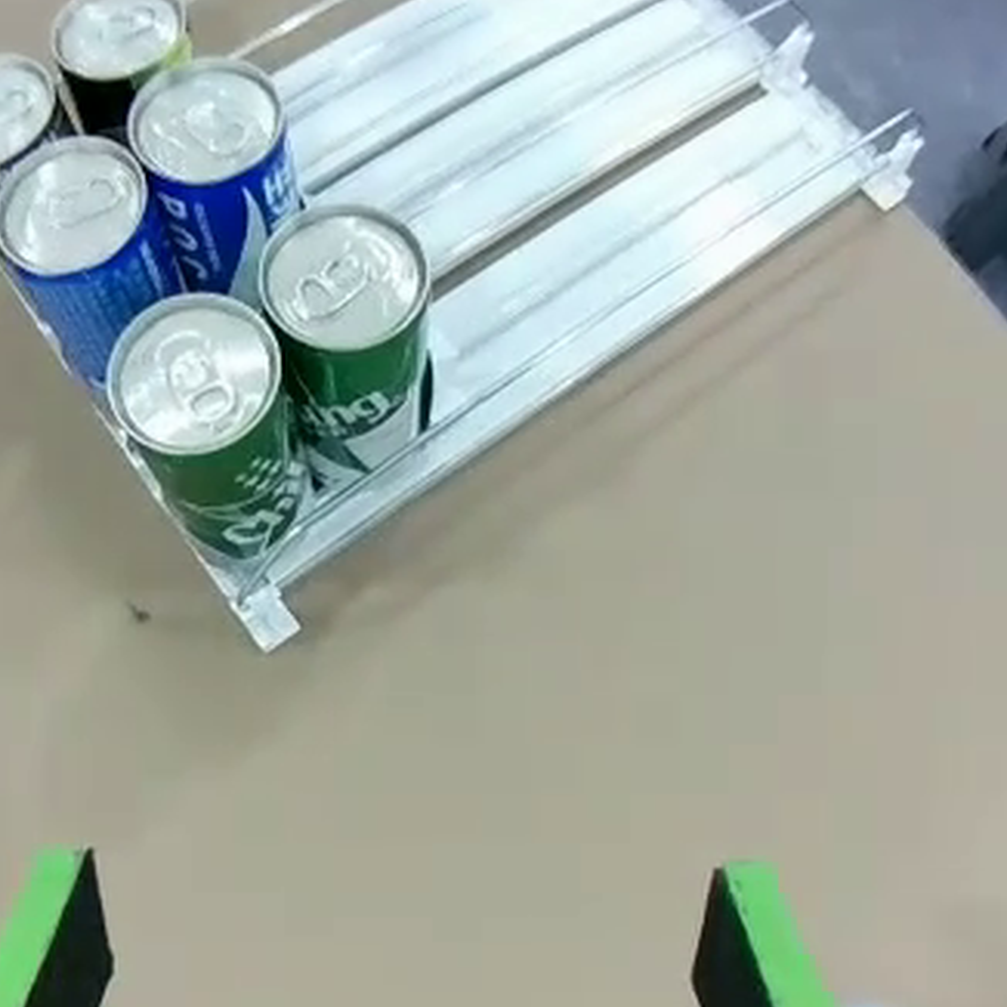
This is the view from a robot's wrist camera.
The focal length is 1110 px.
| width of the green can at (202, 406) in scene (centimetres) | 4.4 |
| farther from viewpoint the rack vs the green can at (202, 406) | rack |
